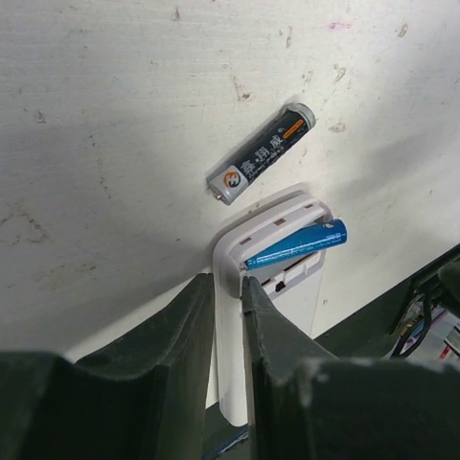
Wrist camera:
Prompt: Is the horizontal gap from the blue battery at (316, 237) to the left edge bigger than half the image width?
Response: Yes.

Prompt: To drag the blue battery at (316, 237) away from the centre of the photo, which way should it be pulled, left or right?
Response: Right.

